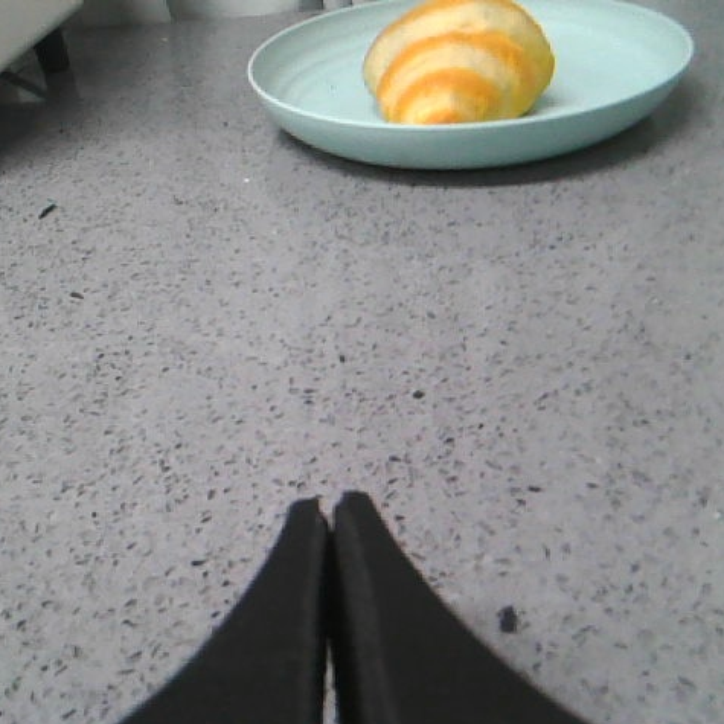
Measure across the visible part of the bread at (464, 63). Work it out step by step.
Real size ≈ 8.4 cm
Opposite edges: (365, 63), (554, 63)
Apparent size = 554 − 365 = 189 px
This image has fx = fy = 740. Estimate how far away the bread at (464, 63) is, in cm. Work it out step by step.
Distance from the camera = focal length × real size ÷ apparent size = 740 × 8.4 ÷ 189 = 32.9 cm
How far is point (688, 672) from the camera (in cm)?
14.0
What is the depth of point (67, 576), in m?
0.168
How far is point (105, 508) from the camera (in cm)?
18.3
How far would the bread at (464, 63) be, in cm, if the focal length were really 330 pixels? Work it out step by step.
Distance from the camera = focal length × real size ÷ apparent size = 330 × 8.4 ÷ 189 = 14.7 cm
